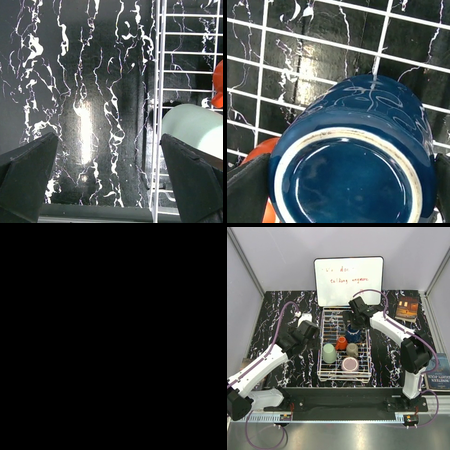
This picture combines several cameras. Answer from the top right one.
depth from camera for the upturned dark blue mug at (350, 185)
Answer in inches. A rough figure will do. 5 in
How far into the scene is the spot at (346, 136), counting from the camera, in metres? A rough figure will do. 0.12 m
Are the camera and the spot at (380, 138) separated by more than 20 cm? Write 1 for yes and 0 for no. 0
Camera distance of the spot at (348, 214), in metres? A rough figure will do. 0.13 m
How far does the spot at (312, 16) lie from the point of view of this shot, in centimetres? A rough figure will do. 24 cm
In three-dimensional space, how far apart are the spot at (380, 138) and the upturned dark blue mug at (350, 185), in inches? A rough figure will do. 1 in
